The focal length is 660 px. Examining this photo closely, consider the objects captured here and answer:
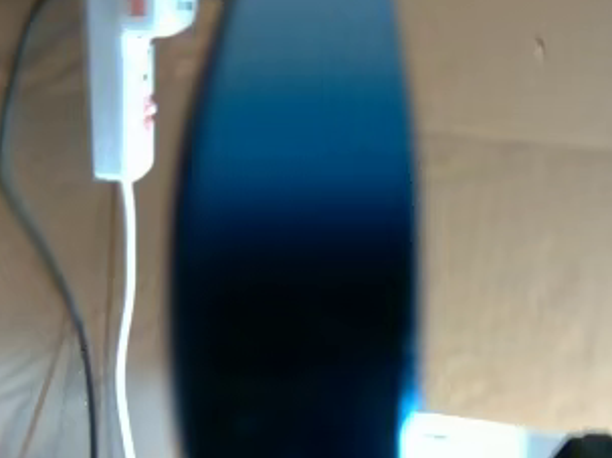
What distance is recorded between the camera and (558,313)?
863mm

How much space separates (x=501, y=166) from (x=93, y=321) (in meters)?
0.550

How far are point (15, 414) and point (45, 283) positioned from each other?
0.081m

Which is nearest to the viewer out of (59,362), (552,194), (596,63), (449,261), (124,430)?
(59,362)

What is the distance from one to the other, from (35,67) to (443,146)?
1.845 ft

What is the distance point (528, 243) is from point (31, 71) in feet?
2.146

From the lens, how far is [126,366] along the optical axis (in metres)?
0.550

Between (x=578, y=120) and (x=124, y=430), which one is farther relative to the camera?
(x=578, y=120)

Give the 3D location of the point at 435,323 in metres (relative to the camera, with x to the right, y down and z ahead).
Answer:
(0.181, 0.133, 0.907)

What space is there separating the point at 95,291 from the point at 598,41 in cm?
62.9

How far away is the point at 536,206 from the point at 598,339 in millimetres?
204

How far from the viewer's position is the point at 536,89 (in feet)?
2.608

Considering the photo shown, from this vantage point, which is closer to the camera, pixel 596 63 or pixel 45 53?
pixel 45 53

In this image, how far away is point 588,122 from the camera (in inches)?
31.15

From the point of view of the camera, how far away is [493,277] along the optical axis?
34.24 inches

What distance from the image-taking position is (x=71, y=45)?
421mm

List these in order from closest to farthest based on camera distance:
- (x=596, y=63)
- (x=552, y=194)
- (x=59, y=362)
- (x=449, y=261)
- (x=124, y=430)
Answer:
(x=59, y=362)
(x=124, y=430)
(x=596, y=63)
(x=552, y=194)
(x=449, y=261)

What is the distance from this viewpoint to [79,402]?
0.476 m

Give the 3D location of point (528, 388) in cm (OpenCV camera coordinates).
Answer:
(31.2, 22.4, 90.1)

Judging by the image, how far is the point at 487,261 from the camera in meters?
0.866

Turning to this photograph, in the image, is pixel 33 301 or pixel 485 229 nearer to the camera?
pixel 33 301

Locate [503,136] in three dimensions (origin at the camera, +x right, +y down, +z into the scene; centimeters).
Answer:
(24.8, -11.6, 81.8)

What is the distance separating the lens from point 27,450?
408 mm
